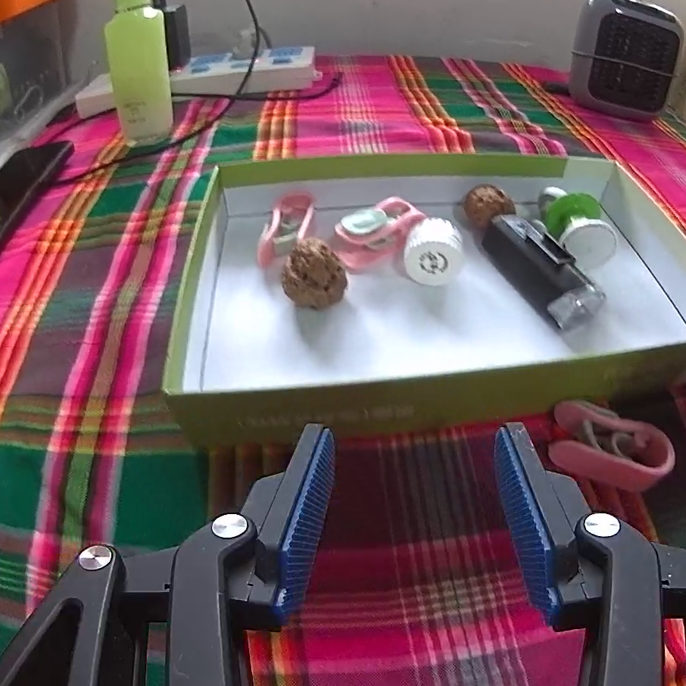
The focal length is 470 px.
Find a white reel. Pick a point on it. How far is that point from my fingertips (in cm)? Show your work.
Where the fingertips would meet: pixel (412, 438), depth ≈ 13.1 cm
White reel: pixel (433, 255), depth ≈ 20.8 cm
Forward = object depth - fingertip depth = 20.8 - 13.1 = 7.7 cm
Right of the fingertips ≈ 0.9 cm
Down from the fingertips ≈ -6.3 cm
Distance = √(forward² + right² + down²) = √(7.7² + 0.9² + (-6.3)²) = 10.0 cm
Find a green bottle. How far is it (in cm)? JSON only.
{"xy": [138, 53], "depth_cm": 26.2}
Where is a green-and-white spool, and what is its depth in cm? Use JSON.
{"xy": [577, 223], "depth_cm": 22.0}
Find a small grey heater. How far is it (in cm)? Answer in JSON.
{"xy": [626, 57], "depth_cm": 38.4}
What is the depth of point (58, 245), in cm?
22.5
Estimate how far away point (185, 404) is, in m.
0.134
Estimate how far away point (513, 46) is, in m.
0.584
